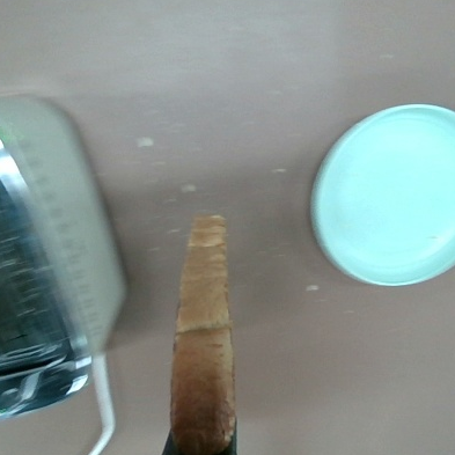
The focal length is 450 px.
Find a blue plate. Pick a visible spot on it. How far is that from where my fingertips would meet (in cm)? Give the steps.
Where the fingertips would meet: pixel (203, 439), depth ≈ 16.4 cm
Blue plate: pixel (404, 198), depth ≈ 49.9 cm
Forward = object depth - fingertip depth = 49.9 - 16.4 = 33.5 cm
Right of the fingertips ≈ 20.3 cm
Down from the fingertips ≈ -14.2 cm
Total distance = √(forward² + right² + down²) = √(33.5² + 20.3² + (-14.2)²) = 41.7 cm
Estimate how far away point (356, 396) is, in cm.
59.8
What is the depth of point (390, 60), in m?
0.456
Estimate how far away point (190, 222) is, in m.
0.506
